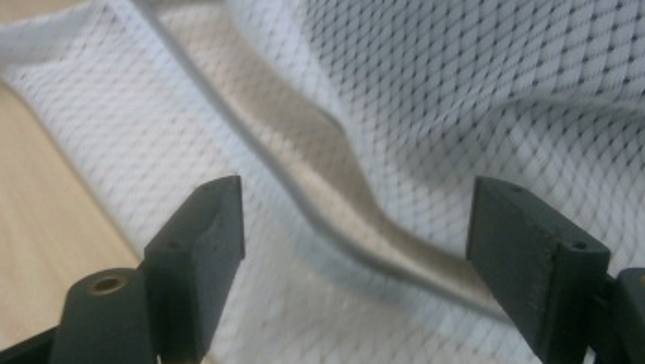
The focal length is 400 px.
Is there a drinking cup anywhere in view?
No, there is no cup to be seen.
What is the distance between the camera and the spot at pixel <340, 187> in centimetres?
16.7
What's the camera's distance to the spot at pixel <48, 91> in centimetres?
18.9
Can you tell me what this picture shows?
A close-up of pale mesh fabric with a lighter strip or gap running diagonally across it, on a wooden-looking surface, with two dark gripper fingers at the lower left and right.
Find the real distance, not the image one, between the point at pixel <294, 191> and the spot at pixel <48, 91>. Report lengths in centimetres.
13.1
Who's farther from the camera here, the point at pixel <294, 191> or the spot at pixel <389, 340>?
point at pixel <294, 191>
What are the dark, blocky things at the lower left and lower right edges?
They look like the fingers of the gripper that the camera is mounted on.
